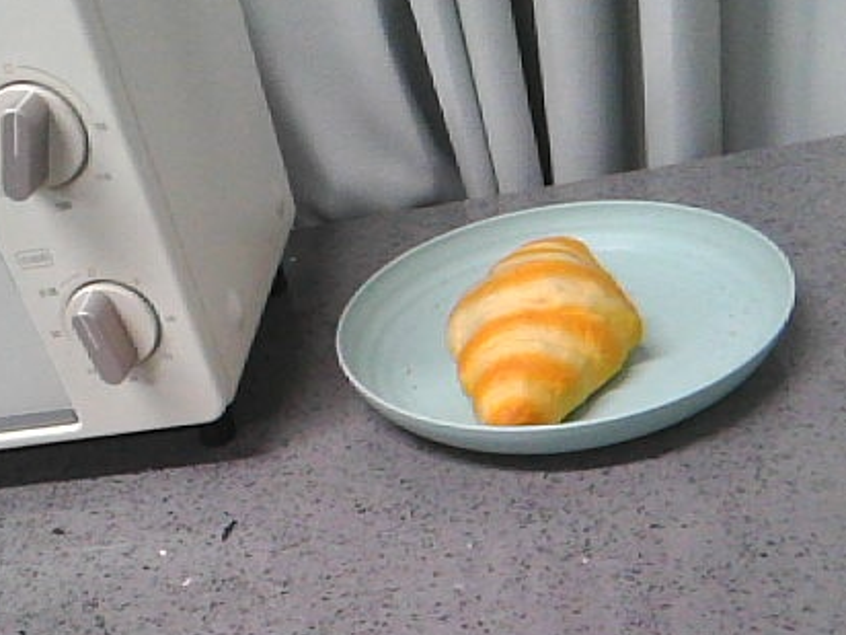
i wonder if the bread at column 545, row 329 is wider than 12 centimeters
No

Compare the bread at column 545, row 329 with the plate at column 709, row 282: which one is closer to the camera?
The bread

